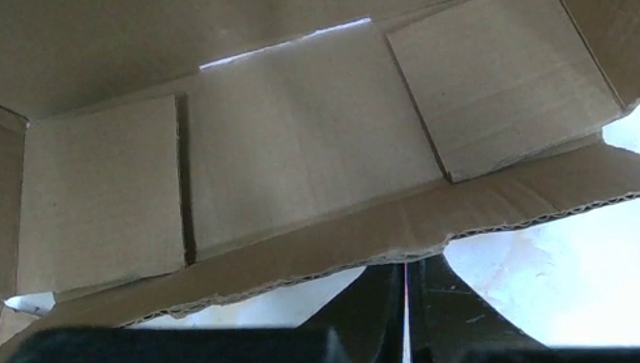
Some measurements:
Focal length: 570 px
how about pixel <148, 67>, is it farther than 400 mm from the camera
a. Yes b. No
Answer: b
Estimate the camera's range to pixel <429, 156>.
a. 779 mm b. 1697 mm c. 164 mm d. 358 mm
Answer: c
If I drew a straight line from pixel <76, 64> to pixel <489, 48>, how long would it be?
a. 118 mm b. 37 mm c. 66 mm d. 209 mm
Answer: a
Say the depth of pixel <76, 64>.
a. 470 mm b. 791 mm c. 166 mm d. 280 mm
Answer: c
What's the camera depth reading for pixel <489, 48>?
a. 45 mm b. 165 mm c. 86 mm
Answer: b
